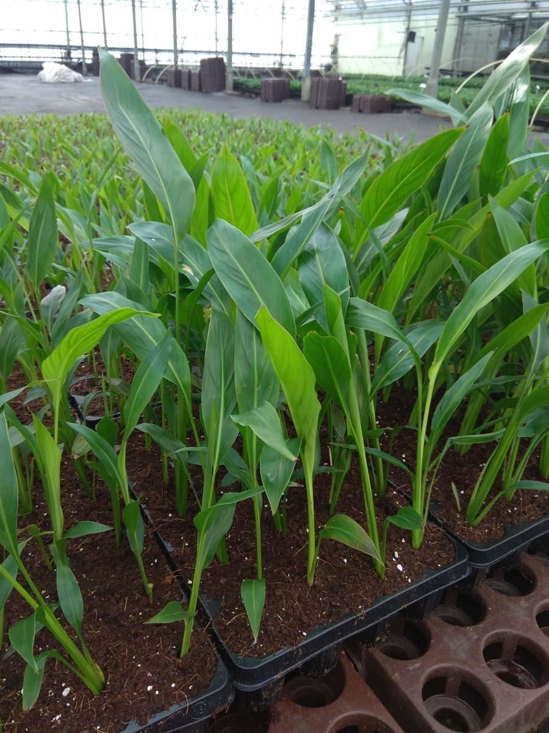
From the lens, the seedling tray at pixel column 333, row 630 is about 717 mm away.
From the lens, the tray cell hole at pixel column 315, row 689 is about 773 mm away.
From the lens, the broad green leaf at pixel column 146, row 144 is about 662 mm away.
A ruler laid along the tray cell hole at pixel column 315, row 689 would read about 65 mm.
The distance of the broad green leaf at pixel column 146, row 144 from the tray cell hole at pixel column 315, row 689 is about 575 mm.
